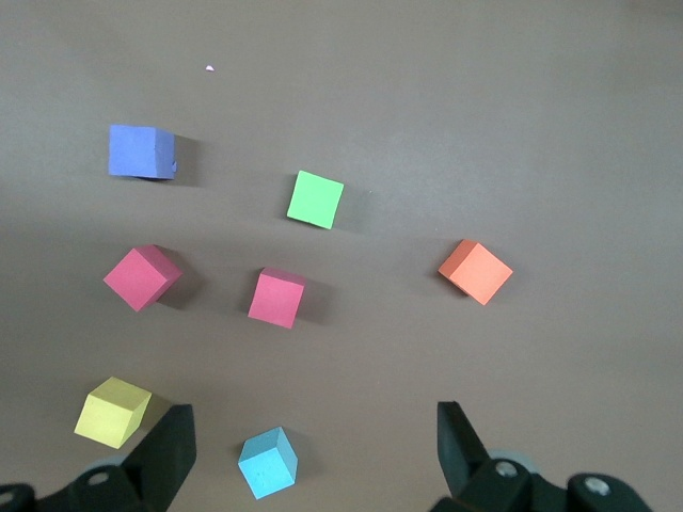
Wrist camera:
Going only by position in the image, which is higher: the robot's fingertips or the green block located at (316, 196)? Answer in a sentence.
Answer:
The green block located at (316, 196) is higher in the image.
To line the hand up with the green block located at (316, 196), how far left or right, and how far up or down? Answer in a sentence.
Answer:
2.0 cm to the left and 9.4 cm up should do it.
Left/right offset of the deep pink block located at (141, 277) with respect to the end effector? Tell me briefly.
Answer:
24.5 cm to the left, approximately.
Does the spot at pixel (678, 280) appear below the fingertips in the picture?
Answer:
No.
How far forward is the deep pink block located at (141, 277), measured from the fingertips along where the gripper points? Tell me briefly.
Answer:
About 36.6 cm.
